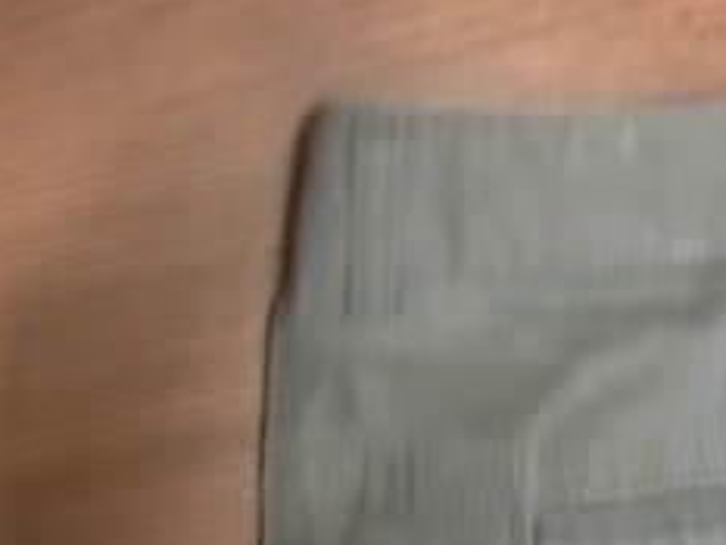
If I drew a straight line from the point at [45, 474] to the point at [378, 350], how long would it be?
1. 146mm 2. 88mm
2. 88mm

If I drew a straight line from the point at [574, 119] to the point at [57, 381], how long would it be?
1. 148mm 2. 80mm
1. 148mm

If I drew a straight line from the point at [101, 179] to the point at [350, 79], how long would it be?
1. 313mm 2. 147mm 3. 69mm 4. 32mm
3. 69mm

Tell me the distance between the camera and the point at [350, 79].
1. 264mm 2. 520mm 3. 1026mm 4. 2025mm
1. 264mm

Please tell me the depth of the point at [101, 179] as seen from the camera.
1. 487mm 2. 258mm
2. 258mm

